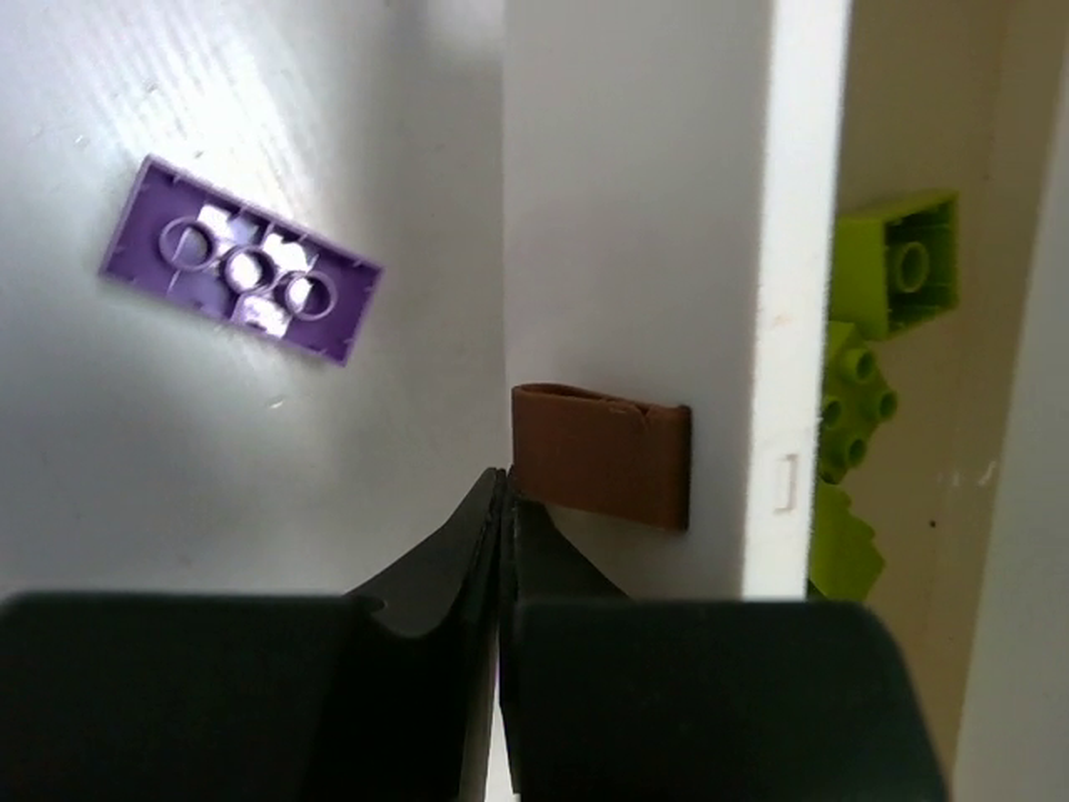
<question>Tell me the width of the purple brick in the real world. [cm]</question>
<answer>3.1 cm</answer>
<question>Estimate how far from the lens the purple brick is. [cm]</question>
<answer>16.6 cm</answer>
